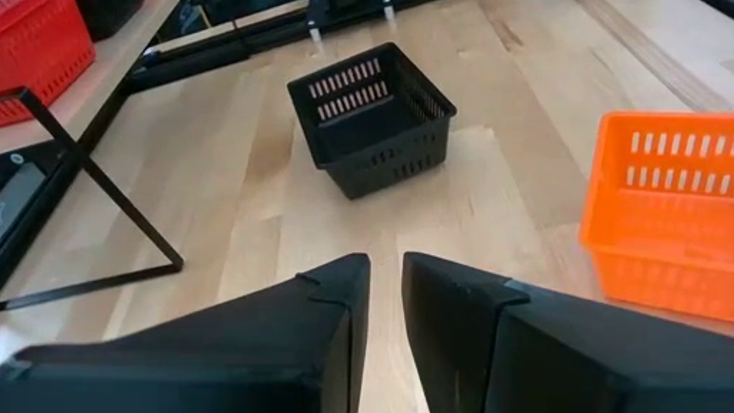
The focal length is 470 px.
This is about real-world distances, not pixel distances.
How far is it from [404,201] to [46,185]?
0.435 metres

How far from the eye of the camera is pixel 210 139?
0.532 m

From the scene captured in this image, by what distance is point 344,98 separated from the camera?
0.451 m

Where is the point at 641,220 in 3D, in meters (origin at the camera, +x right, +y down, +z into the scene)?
(0.174, 0.008, 0.302)

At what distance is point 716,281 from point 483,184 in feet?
0.542

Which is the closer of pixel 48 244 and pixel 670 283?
pixel 670 283

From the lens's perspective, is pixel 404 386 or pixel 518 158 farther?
pixel 518 158

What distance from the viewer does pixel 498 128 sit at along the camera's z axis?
407 millimetres

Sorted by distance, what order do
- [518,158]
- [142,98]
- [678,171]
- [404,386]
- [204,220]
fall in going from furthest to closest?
[142,98], [204,220], [518,158], [678,171], [404,386]

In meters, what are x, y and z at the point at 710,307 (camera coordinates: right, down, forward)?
(0.175, 0.051, 0.245)

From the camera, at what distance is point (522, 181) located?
356 millimetres

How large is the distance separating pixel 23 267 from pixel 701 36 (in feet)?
2.240

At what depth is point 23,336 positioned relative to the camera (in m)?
0.376

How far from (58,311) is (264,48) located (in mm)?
451

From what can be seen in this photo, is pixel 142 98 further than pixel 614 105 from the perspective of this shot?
Yes

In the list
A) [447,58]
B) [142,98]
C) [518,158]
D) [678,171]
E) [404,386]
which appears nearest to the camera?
[404,386]

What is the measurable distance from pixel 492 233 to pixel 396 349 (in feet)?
0.349

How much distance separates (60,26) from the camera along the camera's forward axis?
0.322 m

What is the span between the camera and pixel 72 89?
0.327 metres

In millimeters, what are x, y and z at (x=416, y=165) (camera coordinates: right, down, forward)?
(39, -33, 376)

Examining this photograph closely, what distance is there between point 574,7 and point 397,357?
452mm

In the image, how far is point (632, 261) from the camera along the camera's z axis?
0.768 feet

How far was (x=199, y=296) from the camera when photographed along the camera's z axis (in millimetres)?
356
